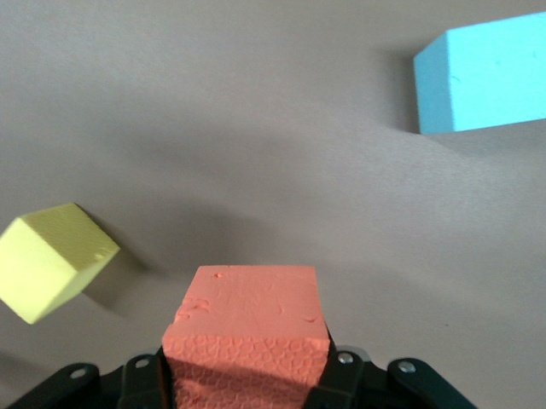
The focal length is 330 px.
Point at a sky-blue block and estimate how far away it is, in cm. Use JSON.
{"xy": [480, 74], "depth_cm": 19.3}
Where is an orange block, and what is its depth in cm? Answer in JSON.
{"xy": [247, 341], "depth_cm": 11.4}
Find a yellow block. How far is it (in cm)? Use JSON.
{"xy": [54, 249], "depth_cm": 23.8}
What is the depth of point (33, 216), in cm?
24.6
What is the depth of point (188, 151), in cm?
27.5
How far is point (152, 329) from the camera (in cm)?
30.7
